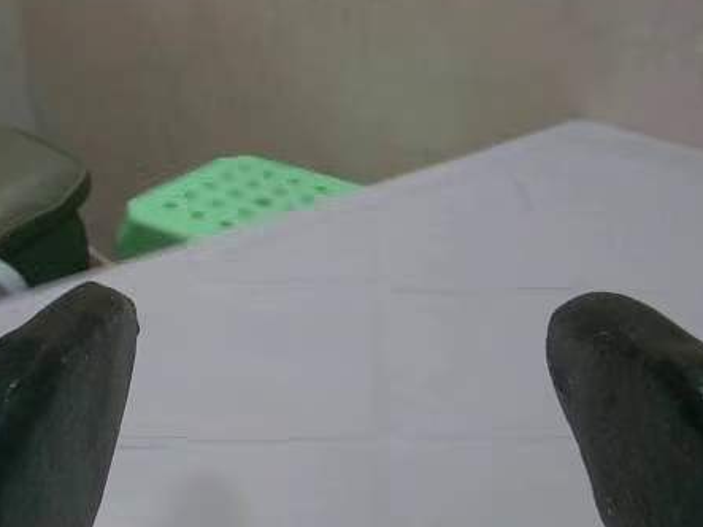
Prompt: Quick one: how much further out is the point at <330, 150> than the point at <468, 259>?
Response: about 551mm

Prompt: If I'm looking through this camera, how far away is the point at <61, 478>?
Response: about 69mm

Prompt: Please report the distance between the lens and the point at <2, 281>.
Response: about 510mm

